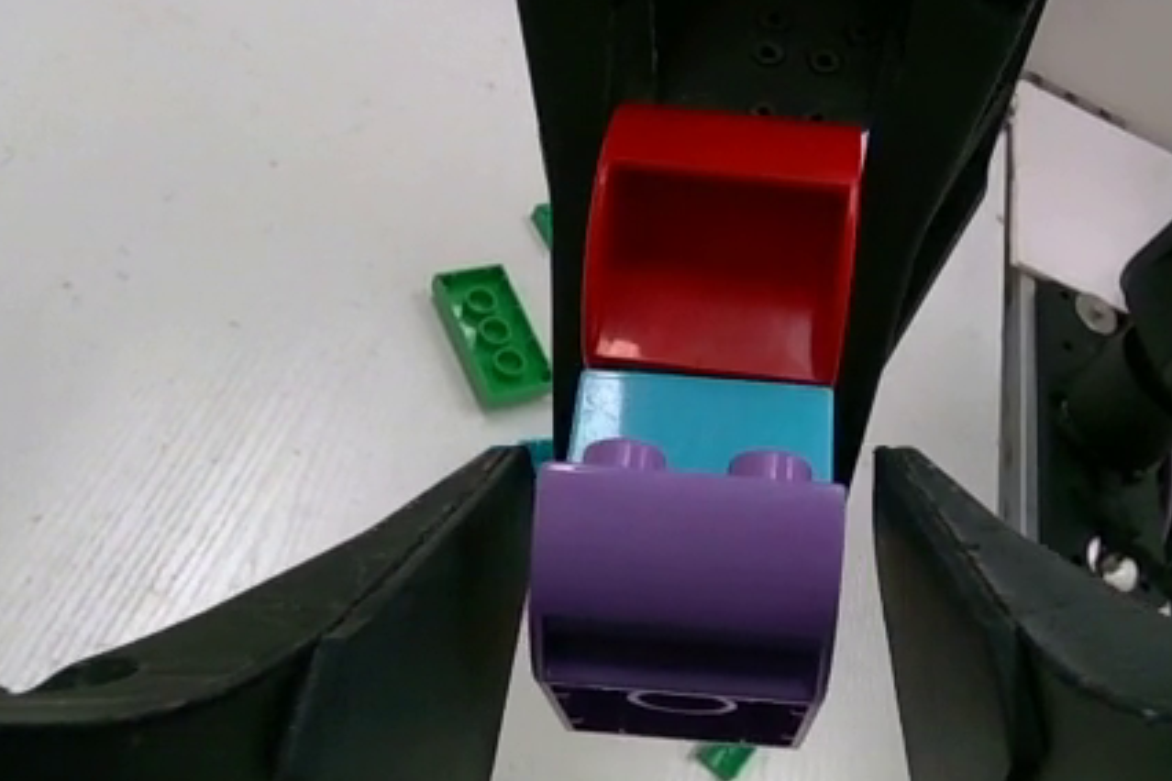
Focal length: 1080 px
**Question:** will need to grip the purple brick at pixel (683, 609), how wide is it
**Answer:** Approximately 3.2 cm.

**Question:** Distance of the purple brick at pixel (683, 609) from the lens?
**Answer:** 11.3 cm.

